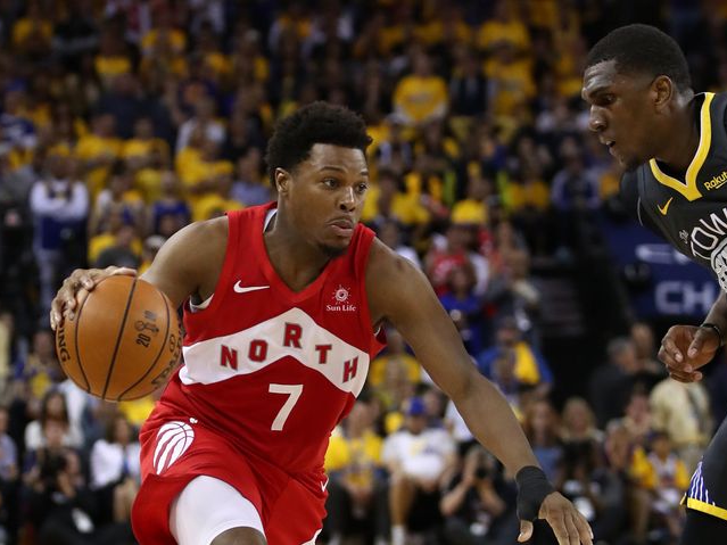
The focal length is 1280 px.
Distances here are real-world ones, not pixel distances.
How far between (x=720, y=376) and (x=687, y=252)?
8308 mm

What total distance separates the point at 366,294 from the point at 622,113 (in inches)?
46.5

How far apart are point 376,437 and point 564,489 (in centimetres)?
180

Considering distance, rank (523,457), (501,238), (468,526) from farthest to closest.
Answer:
1. (501,238)
2. (468,526)
3. (523,457)

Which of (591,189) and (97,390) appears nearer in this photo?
(97,390)

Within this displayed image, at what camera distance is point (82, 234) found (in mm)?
13585

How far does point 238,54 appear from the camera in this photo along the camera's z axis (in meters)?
16.4

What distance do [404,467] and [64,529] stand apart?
9.57 feet

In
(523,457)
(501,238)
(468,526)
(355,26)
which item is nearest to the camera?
(523,457)

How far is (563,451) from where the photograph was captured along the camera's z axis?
36.2 feet

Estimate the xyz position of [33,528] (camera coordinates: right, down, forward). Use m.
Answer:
(-2.77, 2.15, 10.73)

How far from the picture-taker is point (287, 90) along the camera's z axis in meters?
15.9

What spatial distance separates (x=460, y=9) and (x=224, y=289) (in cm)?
1362

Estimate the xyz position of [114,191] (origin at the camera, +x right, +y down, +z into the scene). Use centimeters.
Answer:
(-260, -84, 1333)

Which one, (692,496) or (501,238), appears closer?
(692,496)

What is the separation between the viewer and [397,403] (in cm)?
1199

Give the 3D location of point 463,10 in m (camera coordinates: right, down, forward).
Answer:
(1.44, -3.75, 18.29)

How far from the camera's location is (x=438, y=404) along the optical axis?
38.0ft

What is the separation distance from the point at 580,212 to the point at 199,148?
4.44 m

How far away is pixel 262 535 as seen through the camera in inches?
175

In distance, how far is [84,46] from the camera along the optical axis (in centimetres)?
1647

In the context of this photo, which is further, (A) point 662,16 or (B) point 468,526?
(A) point 662,16

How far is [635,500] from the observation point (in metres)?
11.2
